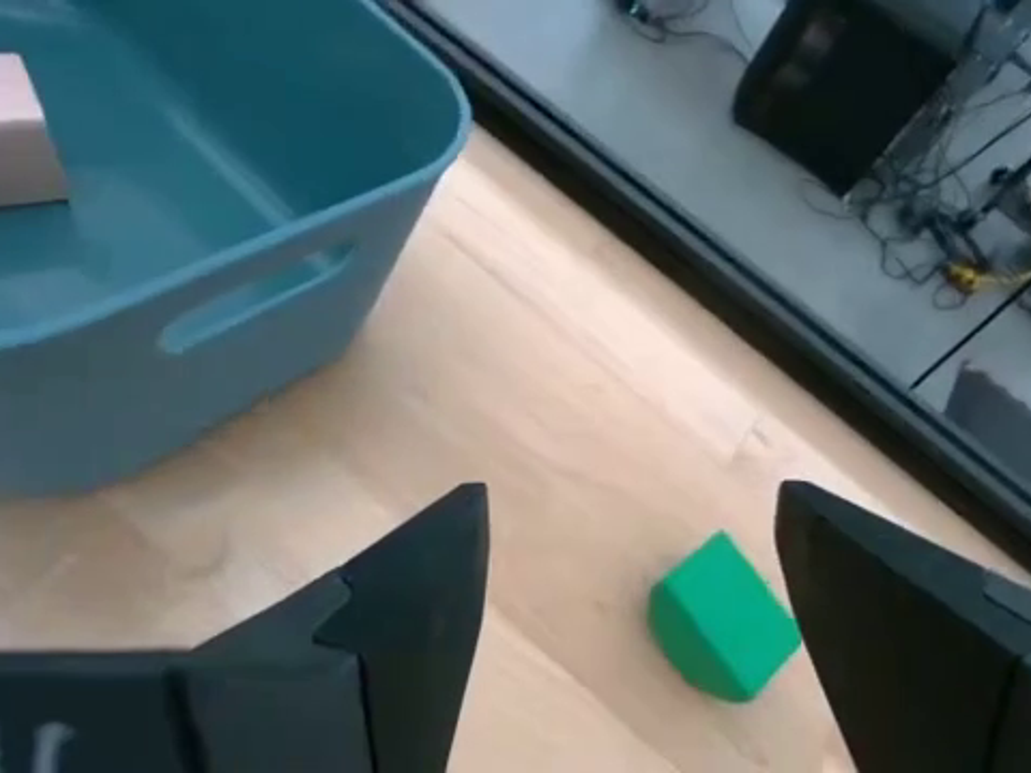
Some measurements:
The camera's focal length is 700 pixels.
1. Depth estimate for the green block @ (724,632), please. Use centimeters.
18cm.
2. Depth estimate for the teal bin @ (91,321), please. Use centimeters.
11cm.
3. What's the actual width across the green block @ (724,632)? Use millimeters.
34mm.
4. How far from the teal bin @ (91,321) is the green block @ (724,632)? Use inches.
6in.
